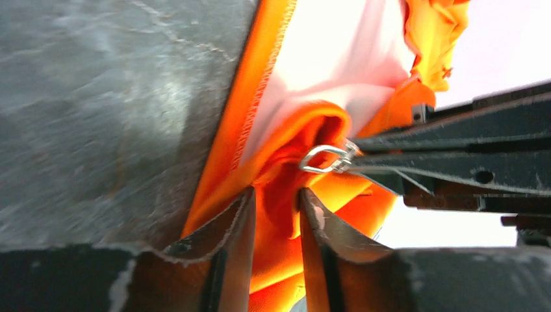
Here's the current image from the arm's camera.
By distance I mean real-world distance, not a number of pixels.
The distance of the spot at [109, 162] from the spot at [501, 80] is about 0.817 m.
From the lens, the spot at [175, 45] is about 0.096 m away.
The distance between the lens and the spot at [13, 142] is 0.069 m.
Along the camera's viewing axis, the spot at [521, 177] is 0.140 m out.
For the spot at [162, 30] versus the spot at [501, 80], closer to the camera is the spot at [162, 30].
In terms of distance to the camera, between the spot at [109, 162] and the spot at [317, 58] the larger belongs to the spot at [317, 58].
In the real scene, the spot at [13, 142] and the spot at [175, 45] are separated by 0.053 m, point to point.
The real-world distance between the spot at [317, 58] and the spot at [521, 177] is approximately 0.127 m.
